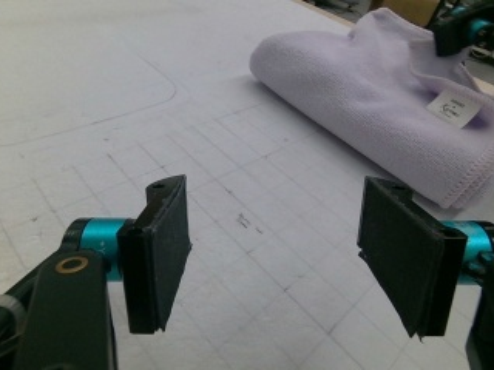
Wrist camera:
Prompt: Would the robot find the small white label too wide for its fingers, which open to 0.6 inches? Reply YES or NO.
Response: YES

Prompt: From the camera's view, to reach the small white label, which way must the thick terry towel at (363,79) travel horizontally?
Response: right

